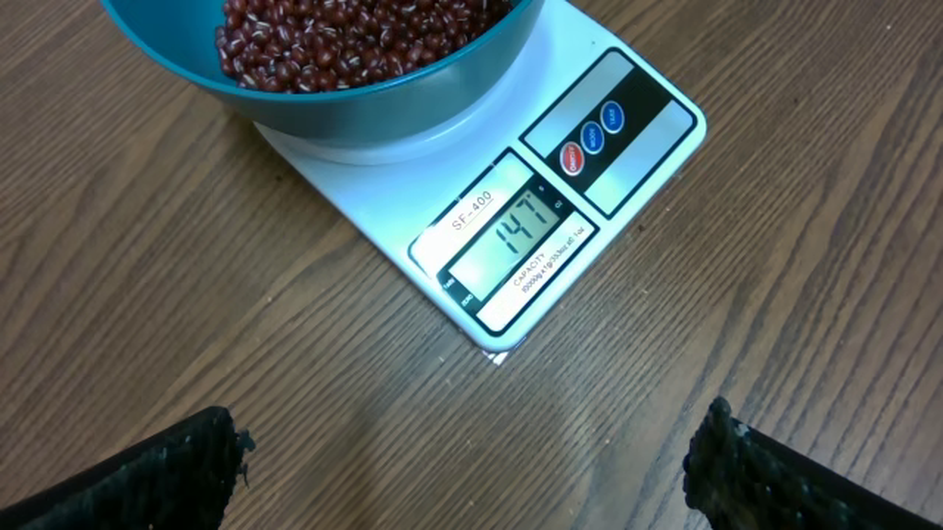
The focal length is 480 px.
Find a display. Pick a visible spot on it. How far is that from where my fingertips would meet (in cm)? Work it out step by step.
Where the fingertips would meet: pixel (468, 436), depth: about 9.5 cm
Display: pixel (509, 237), depth: about 21.2 cm
Forward = object depth - fingertip depth = 21.2 - 9.5 = 11.7 cm
Right of the fingertips: about 1.7 cm
Down from the fingertips: about -4.6 cm
Distance = sqrt(forward^2 + right^2 + down^2) = sqrt(11.7^2 + 1.7^2 + (-4.6)^2) = 12.7 cm
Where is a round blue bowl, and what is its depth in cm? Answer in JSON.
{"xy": [377, 112], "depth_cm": 15.4}
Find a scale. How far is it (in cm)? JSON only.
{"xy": [492, 200], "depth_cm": 21.4}
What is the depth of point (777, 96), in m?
0.242
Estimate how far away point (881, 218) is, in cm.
22.3
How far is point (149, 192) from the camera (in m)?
0.246
